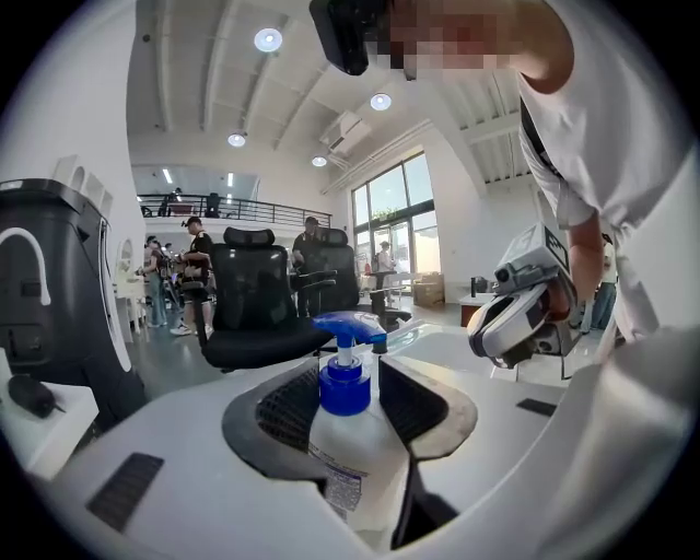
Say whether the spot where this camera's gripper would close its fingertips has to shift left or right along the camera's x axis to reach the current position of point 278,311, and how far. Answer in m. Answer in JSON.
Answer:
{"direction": "left", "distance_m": 0.459}

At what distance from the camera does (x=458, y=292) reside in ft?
12.025

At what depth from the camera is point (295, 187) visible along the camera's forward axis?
21.259 ft

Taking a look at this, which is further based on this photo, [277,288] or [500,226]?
[500,226]

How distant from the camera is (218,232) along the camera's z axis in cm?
455.6

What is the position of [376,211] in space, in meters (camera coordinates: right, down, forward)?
(1.026, -2.446, 5.886)

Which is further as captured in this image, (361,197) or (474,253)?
(361,197)

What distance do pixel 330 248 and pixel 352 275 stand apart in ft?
1.027

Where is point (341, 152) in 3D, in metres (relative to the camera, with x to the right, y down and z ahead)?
(-0.295, -4.832, 5.503)

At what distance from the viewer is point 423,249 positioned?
15.138 ft

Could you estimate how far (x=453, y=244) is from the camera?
12.143 ft

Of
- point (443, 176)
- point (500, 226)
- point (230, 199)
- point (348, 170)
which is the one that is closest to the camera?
point (500, 226)

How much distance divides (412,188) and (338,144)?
278.3 centimetres

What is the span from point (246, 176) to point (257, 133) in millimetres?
1808

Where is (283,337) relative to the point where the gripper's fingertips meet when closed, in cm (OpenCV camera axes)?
(-24.2, 16.4, 43.6)

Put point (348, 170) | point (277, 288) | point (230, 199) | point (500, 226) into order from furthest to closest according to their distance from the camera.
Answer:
point (348, 170) → point (230, 199) → point (500, 226) → point (277, 288)

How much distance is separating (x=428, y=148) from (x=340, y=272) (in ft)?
16.174

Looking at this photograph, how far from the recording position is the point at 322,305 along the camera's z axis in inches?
51.60

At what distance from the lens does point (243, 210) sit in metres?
5.147

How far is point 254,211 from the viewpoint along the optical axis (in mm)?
5410

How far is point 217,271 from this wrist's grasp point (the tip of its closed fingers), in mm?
1075

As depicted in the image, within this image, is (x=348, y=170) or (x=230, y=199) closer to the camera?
(x=230, y=199)

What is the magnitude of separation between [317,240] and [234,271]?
28.46 inches

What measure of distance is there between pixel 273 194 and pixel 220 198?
6.777ft

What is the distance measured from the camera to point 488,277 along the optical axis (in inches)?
121.15

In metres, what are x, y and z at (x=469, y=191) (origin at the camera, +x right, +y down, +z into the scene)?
(2.905, -2.052, 3.195)

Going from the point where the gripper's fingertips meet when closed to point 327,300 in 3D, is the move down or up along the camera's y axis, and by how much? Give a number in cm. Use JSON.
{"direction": "down", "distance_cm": 14.2}
